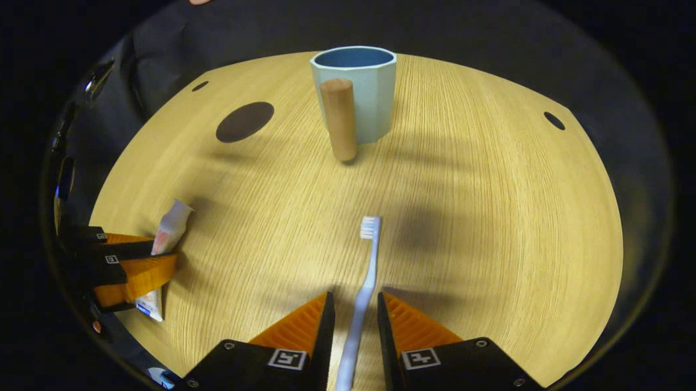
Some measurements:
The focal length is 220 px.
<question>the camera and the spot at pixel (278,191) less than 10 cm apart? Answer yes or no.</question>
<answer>No</answer>
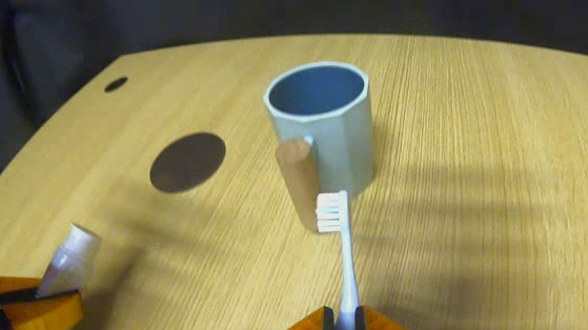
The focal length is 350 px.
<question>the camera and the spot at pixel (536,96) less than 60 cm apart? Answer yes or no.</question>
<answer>Yes</answer>
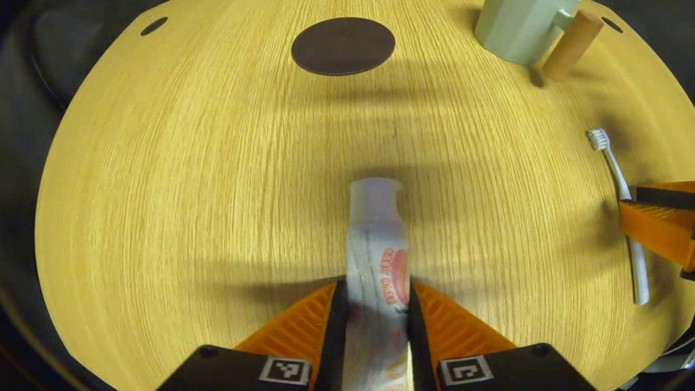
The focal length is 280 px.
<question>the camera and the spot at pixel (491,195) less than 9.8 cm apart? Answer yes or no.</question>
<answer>No</answer>
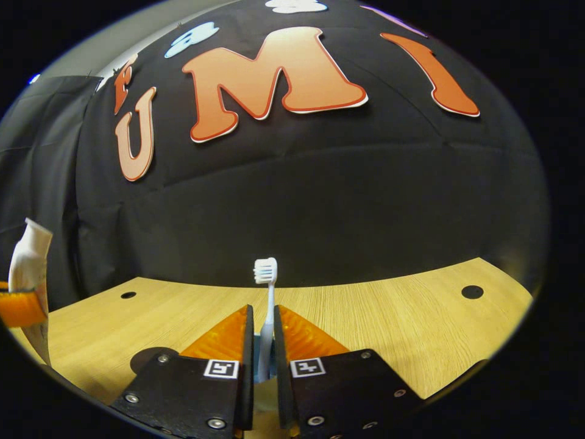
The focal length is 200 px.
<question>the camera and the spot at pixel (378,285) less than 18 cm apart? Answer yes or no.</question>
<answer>No</answer>
